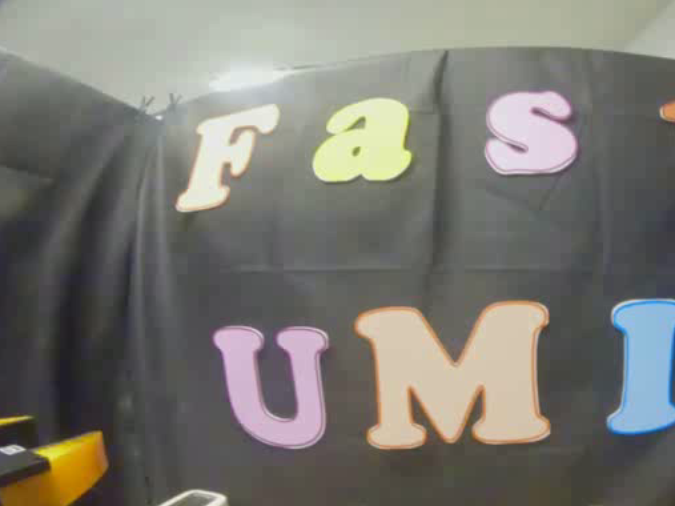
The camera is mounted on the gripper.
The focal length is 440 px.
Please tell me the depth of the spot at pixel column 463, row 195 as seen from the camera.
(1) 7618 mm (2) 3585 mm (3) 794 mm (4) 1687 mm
3
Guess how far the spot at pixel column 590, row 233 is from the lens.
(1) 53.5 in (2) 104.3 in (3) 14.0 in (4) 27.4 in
4
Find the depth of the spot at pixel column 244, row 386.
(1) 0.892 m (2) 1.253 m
1
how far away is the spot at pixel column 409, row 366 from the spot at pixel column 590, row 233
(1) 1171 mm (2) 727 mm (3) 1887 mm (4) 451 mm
4
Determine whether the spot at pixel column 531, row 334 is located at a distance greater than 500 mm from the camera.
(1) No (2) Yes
2
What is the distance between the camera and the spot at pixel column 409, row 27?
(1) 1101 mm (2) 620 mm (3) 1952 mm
3
